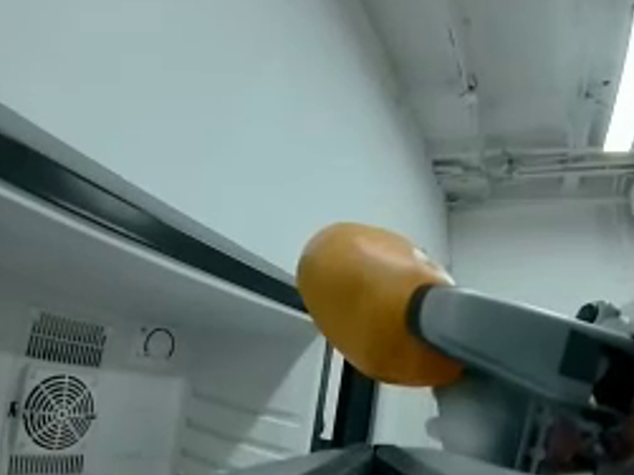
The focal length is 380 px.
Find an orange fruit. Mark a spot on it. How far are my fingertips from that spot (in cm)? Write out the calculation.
Where the fingertips would meet: at (391, 429), depth: about 11.0 cm
Orange fruit: at (367, 306), depth: about 15.2 cm
Ahead = object depth - fingertip depth = 15.2 - 11.0 = 4.2 cm
Right of the fingertips: about -0.7 cm
Down from the fingertips: about -3.2 cm
Straight-line distance = sqrt(ahead^2 + right^2 + down^2) = sqrt(4.2^2 + (-0.7)^2 + (-3.2)^2) = 5.3 cm
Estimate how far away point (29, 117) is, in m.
0.629
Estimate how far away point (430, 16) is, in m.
2.154
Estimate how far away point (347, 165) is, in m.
1.923
